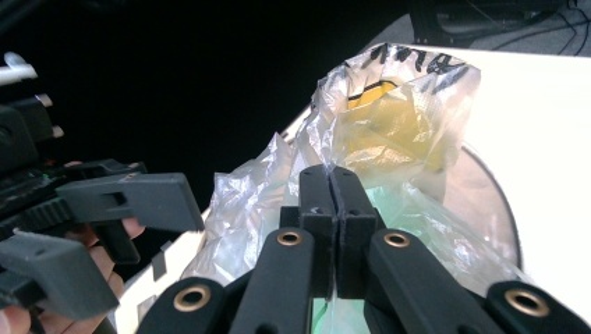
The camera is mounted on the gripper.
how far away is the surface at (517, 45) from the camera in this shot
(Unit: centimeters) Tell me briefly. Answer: The estimated depth of the surface at (517, 45) from the camera is 121.7 centimeters.
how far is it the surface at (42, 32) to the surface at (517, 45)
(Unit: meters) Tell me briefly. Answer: A string stretched from the surface at (42, 32) to the surface at (517, 45) would measure 1.576 meters.
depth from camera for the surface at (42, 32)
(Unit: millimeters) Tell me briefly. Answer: In this image, the depth of the surface at (42, 32) is roughly 673 millimeters.
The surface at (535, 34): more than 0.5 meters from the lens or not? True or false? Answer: True
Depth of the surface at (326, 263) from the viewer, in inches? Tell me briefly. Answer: From where the picture was taken, the surface at (326, 263) is about 3.1 inches away.
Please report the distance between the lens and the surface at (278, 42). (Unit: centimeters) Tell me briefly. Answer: The distance between the lens and the surface at (278, 42) is 101.5 centimeters.
